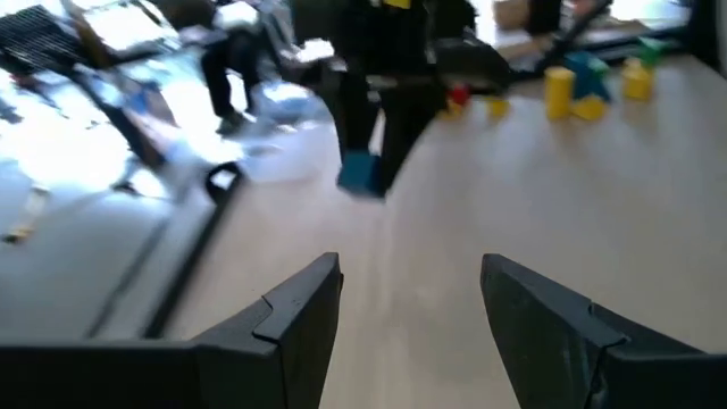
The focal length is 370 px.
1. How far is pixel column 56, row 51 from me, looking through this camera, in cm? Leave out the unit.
192.7
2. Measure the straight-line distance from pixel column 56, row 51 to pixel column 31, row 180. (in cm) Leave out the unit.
165.3
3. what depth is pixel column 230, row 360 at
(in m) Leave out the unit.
0.044
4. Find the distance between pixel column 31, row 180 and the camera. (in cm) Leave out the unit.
299.2
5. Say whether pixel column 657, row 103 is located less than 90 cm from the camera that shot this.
Yes.
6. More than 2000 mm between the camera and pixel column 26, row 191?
Yes.
